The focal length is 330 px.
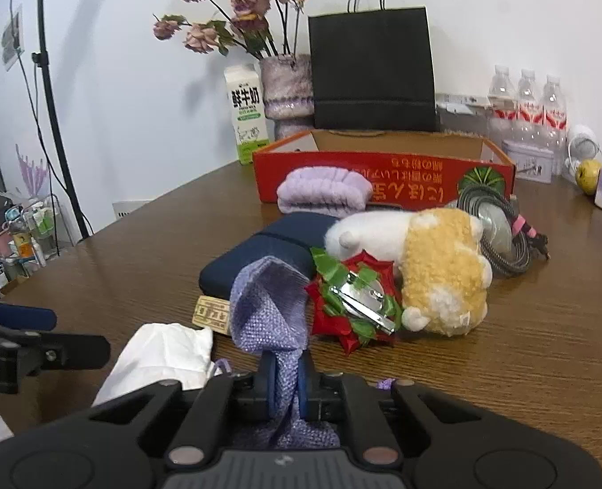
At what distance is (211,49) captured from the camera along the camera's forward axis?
23.94 inches

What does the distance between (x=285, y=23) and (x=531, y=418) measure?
727 mm

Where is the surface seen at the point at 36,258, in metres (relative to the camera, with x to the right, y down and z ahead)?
(-1.458, 0.034, 1.392)

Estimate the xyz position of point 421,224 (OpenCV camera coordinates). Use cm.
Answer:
(8.3, -1.5, 21.8)

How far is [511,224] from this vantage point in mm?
267

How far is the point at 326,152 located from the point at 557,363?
1.057 feet

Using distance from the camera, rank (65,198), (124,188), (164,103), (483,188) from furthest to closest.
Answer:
(65,198)
(124,188)
(164,103)
(483,188)

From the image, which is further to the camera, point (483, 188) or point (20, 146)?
point (20, 146)

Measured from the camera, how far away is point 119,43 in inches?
34.96

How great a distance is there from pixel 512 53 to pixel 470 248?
65.2cm

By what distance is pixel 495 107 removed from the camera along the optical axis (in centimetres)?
49.3

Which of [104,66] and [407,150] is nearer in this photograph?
[407,150]

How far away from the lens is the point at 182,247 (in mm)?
352

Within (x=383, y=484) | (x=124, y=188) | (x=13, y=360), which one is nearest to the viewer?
(x=383, y=484)

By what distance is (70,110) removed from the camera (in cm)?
112.1

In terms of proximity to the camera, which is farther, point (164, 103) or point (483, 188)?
point (164, 103)

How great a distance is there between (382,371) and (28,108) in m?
2.109

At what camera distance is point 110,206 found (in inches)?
50.34

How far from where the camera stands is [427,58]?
0.523 m

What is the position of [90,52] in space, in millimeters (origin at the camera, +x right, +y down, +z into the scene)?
(-810, -798, 945)

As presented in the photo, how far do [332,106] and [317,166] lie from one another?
330 millimetres

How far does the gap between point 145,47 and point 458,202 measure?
3.550 ft

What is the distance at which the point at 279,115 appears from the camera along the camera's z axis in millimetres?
690
